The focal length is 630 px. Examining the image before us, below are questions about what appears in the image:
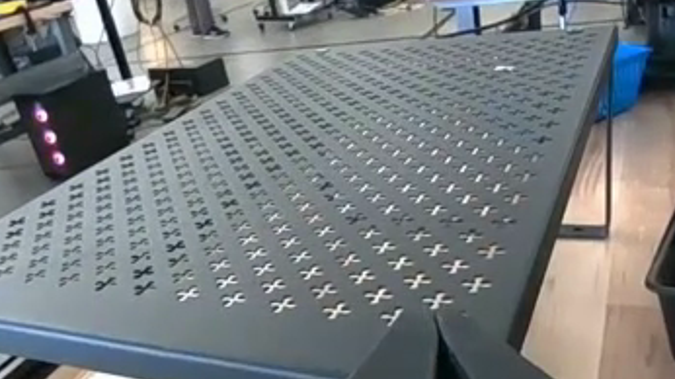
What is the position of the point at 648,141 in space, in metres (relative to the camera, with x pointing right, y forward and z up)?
(0.251, 0.497, 0.039)

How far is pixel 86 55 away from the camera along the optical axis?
344.1cm

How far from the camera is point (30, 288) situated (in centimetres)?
19.7

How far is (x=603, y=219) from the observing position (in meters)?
0.394

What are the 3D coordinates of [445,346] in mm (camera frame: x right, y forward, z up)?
(15, 87, -22)

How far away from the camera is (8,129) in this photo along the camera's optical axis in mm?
3536

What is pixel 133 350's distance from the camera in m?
0.159

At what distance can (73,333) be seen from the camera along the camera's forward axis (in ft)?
0.556

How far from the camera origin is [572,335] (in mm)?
304

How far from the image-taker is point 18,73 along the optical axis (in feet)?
10.414

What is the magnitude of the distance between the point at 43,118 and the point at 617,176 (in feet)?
9.714

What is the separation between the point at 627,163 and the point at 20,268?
1.354 ft

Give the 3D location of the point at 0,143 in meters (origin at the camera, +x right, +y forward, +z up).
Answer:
(-1.845, 3.609, 0.245)

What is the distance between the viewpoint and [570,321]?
31.5 cm
